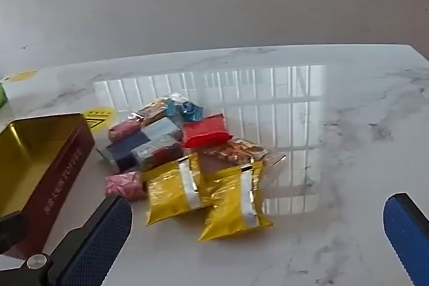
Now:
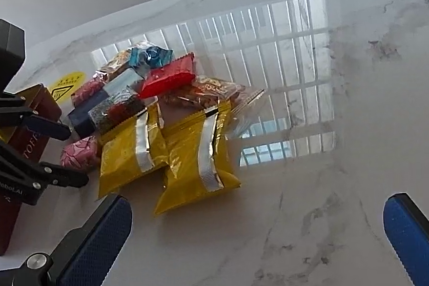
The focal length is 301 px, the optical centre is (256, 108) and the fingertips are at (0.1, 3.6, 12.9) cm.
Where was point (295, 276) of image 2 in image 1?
out of view
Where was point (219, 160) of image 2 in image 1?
[256, 206]
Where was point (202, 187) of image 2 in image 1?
[243, 224]
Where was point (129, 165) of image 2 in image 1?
[178, 201]
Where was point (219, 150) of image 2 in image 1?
[256, 198]
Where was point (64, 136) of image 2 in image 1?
[96, 162]
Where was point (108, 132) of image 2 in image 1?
[151, 171]
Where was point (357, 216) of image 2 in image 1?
[355, 254]
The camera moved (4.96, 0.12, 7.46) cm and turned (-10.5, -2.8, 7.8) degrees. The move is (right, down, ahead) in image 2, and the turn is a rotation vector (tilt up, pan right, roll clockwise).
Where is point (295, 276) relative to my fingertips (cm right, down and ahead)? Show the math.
Same point in image 1: out of view, so can't triangulate
Depth by eye ≈ 16.3 cm
Right of the camera ≈ 2.4 cm
Down from the camera ≈ 10.3 cm
Offset = (right, down, depth) - fingertips = (2.4, 10.3, 16.3) - (0.1, 3.6, 12.9) = (2.3, 6.7, 3.4) cm
Would the fingertips close on that exact spot? no
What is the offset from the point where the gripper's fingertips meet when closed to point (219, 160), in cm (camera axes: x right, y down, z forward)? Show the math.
Same point in image 1: (256, 206)
Lens distortion: small
With the camera's turn undone = (256, 206) rotated by (10.5, 2.8, -7.8) degrees = (280, 146)
Parallax in x = 280 - 219 = 61 px
Pixels from centre = 280 - 256 = 24 px
Depth = (focal length × move right - pixels from centre × move ahead) / parallax = (301 × 4.96 - 24 × 7.46) / 61 = (1492.96 - 179.04) / 61 = 1313.92 / 61 = 21.5 cm
Right of the camera = (x - centre x) × depth / focal length = (219 - 256) × 21.5 / 301 = -2.6 cm
Down from the camera = (y - centre y) × depth / focal length = (160 - 108) × 21.5 / 301 = 3.7 cm
Offset = (right, down, depth) - fingertips = (-2.6, 3.7, 21.5) - (0.1, 3.6, 12.9) = (-2.7, 0.1, 8.6) cm
Would the fingertips close on that exact spot? no
